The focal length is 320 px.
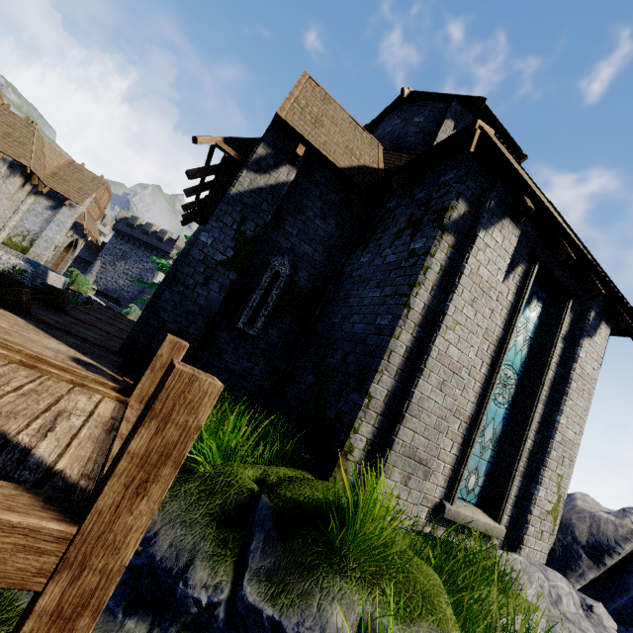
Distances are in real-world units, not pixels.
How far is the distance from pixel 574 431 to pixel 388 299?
5138mm

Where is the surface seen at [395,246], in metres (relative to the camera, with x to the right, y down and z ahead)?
(1.51, -1.34, 6.08)

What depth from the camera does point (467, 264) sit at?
518 centimetres

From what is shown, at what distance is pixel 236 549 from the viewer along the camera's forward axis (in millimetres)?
2744

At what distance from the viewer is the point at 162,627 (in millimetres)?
2377

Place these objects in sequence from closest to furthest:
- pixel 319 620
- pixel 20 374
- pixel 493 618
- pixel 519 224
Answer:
pixel 319 620 → pixel 493 618 → pixel 20 374 → pixel 519 224

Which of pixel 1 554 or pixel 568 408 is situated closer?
pixel 1 554

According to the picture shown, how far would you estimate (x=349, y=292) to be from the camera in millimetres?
6688

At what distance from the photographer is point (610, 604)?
6281 millimetres

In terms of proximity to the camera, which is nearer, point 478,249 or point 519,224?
point 478,249

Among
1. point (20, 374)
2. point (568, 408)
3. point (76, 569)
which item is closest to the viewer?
point (76, 569)

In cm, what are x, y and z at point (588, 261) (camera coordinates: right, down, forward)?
(540, -109, 627)

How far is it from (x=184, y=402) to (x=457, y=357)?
4.40 m

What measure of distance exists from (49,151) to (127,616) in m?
33.0

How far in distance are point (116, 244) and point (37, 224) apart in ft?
79.2

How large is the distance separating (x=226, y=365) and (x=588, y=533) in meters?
8.52

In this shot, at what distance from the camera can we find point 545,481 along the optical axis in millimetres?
6191

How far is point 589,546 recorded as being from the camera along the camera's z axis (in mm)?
6582

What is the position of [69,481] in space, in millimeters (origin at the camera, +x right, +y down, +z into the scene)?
(-1771, 1182, 2271)

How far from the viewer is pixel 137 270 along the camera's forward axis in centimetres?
4534

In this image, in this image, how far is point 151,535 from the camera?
2.78 meters

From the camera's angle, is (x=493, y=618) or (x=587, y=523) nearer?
(x=493, y=618)

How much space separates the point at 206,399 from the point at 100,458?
5.11 feet
